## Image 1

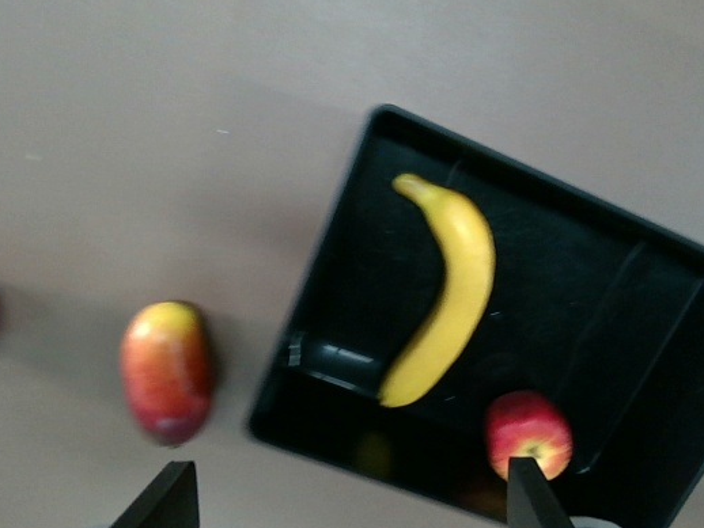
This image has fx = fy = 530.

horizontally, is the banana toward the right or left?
Right.
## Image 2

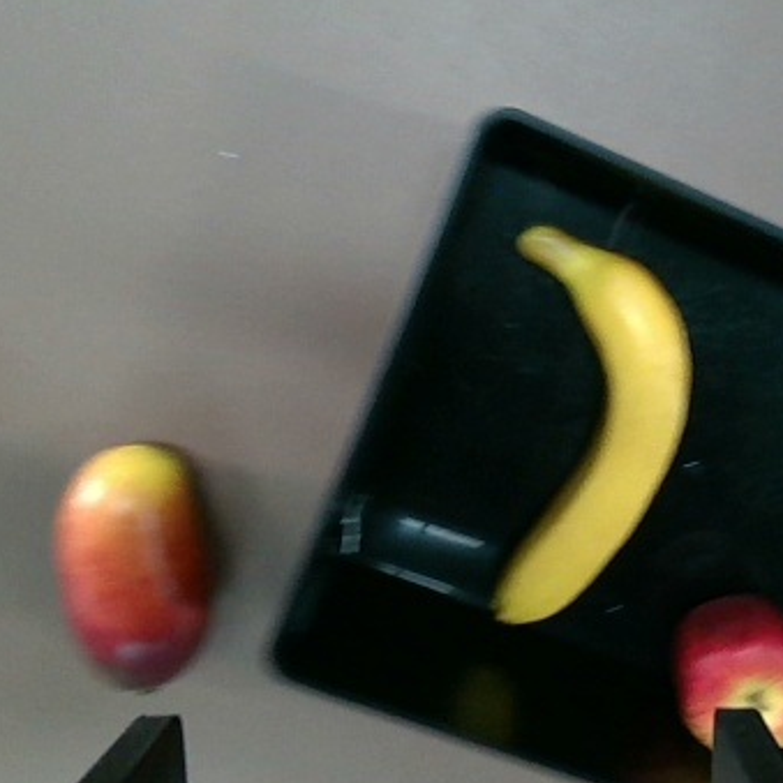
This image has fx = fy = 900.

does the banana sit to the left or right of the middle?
Right.
